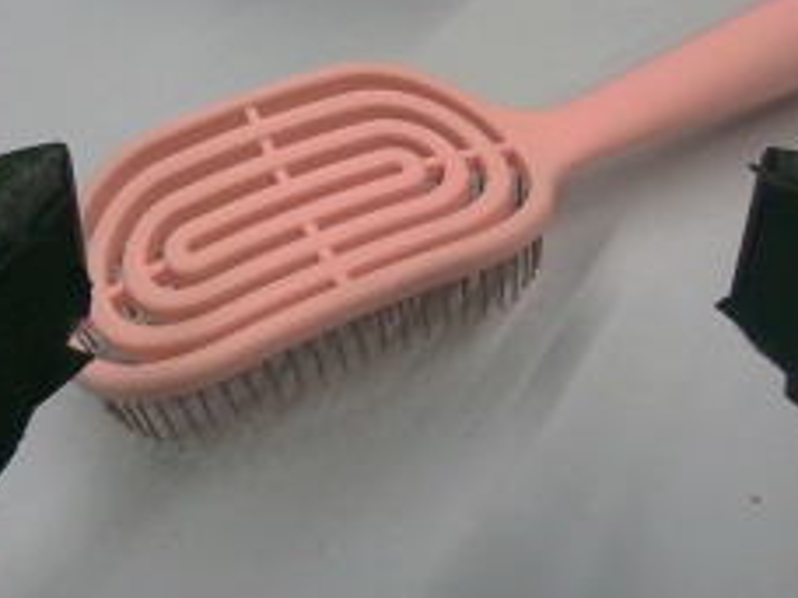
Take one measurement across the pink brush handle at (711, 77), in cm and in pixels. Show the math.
True size ≈ 2.2 cm
Opposite edges: (693, 39), (729, 115)
Size in pixels = √((729 - 693)² + (115 - 39)²) = 84 px
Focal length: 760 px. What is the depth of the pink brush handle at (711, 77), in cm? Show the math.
Depth = focal length × true size / size in pixels = 760 × 2.2 / 84 = 19.9 cm
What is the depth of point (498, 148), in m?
0.18
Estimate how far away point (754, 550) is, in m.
0.14
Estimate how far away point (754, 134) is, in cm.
21.8
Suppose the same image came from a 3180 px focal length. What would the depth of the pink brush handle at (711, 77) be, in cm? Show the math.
Depth = focal length × true size / size in pixels = 3180 × 2.2 / 84 = 83.3 cm
